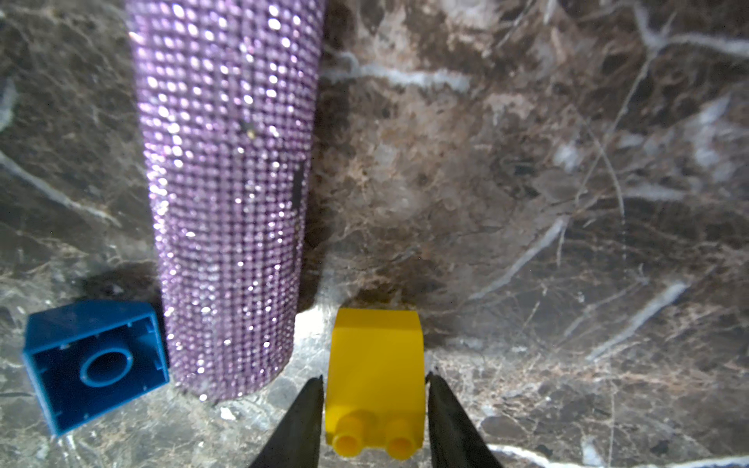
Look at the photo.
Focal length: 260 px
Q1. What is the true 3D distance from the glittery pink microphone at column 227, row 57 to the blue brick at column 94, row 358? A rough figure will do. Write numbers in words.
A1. Eleven centimetres.

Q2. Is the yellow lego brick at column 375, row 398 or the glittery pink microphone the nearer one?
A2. The glittery pink microphone.

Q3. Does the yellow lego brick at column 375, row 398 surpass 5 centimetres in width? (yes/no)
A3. No.

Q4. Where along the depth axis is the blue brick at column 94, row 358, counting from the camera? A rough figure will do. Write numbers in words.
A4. Nine centimetres.

